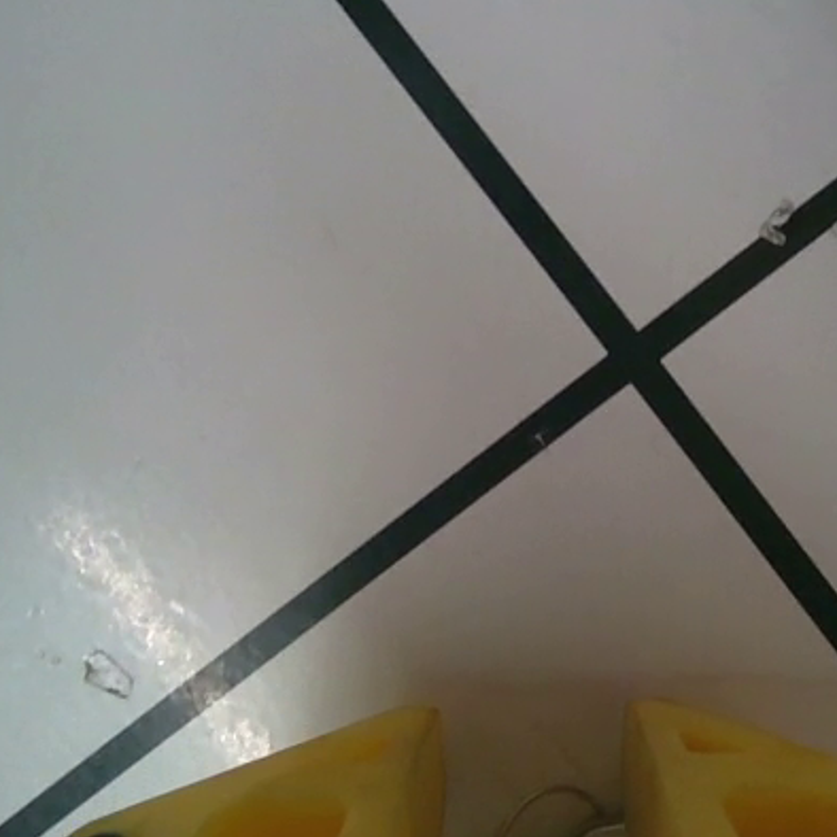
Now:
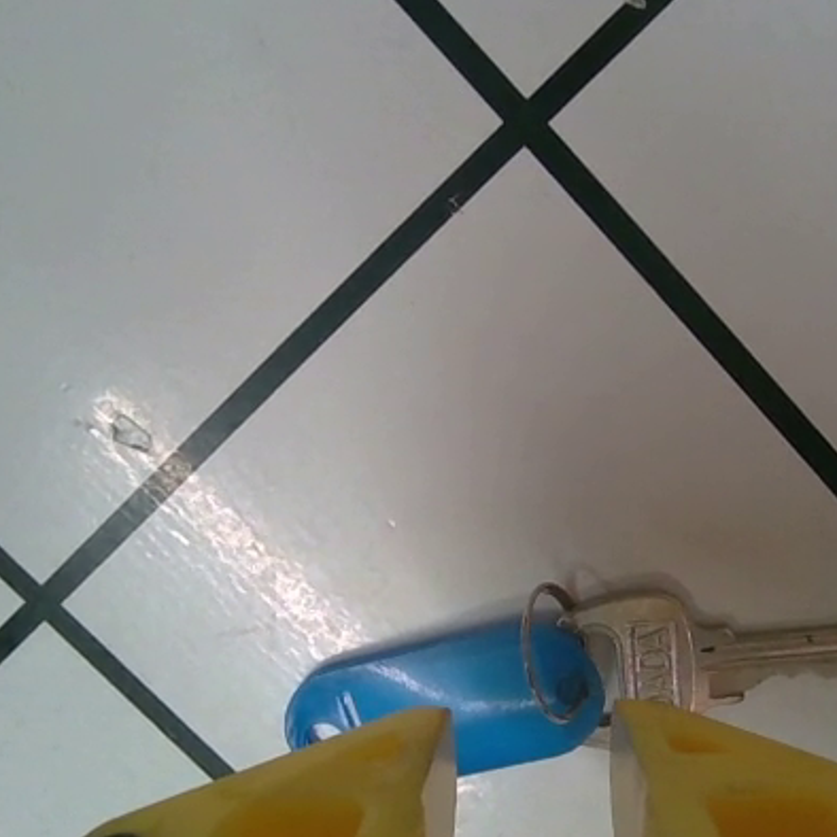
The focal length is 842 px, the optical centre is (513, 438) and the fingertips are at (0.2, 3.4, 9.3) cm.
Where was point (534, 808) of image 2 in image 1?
out of view
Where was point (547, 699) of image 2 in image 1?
out of view
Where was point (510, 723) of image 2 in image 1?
out of view
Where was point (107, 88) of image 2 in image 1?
[139, 266]
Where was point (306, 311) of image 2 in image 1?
[350, 547]
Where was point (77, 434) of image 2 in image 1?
[39, 669]
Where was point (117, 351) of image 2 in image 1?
[106, 571]
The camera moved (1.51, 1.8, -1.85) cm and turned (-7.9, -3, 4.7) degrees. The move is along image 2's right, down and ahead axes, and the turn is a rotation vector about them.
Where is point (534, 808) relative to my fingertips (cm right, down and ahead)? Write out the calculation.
Match in image 1: out of view, so can't triangulate
Depth by eye ~ 12.8 cm
Right of the camera = (x - centre x) * depth / focal length = (534 - 513) * 12.8 / 842 = 0.3 cm
Down from the camera = (y - centre y) * depth / focal length = (808 - 438) * 12.8 / 842 = 5.6 cm
Offset = (right, down, depth) - fingertips = (0.3, 5.6, 12.8) - (0.2, 3.4, 9.3) = (0.1, 2.2, 3.5) cm
Between the fingers? no
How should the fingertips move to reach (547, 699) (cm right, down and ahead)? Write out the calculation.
Match in image 1: out of view, so can't triangulate
Depth by eye ~ 11.8 cm
Right of the camera = (x - centre x) * depth / focal length = (547 - 513) * 11.8 / 842 = 0.5 cm
Down from the camera = (y - centre y) * depth / focal length = (699 - 438) * 11.8 / 842 = 3.7 cm
Offset = (right, down, depth) - fingertips = (0.5, 3.7, 11.8) - (0.2, 3.4, 9.3) = (0.3, 0.3, 2.5) cm
Between the fingers? no
